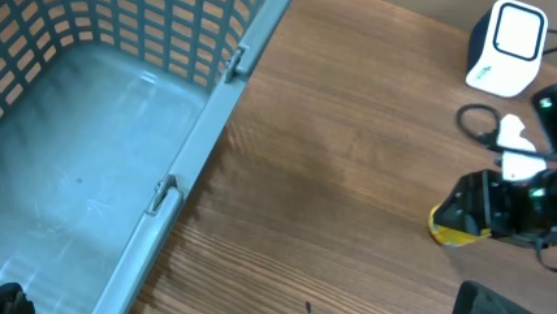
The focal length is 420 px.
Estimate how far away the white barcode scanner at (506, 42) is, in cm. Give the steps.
Real size ~ 14.2 cm
Opposite edges: (494, 93), (517, 1)
Size in pixels = sqrt((517 - 494)**2 + (93 - 1)**2) = 95 px
Distance = focal length * real size / size in pixels = 420 * 14.2 / 95 = 62.8 cm
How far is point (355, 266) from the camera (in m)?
0.517
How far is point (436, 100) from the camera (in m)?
0.651
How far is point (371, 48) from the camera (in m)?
0.681
